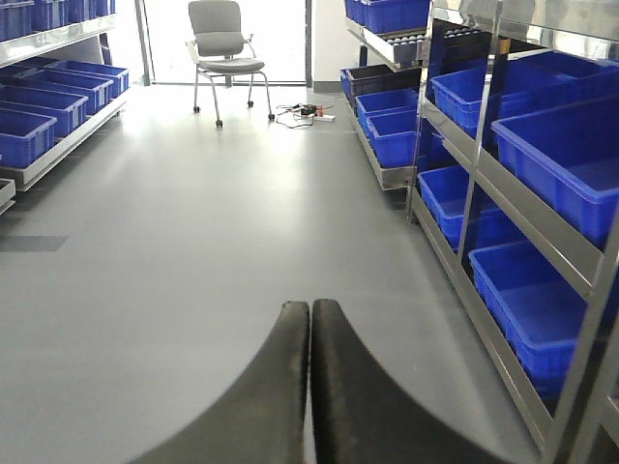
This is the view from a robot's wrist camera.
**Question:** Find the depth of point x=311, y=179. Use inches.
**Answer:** 113.6 in

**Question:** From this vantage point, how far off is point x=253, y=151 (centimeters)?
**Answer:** 343.7 cm

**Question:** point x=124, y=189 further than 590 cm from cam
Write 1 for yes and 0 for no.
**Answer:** 0

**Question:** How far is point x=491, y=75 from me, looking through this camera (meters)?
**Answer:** 1.254 m

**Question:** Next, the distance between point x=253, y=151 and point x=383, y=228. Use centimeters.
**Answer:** 149.5 cm

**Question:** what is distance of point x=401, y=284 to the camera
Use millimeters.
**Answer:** 1834 mm

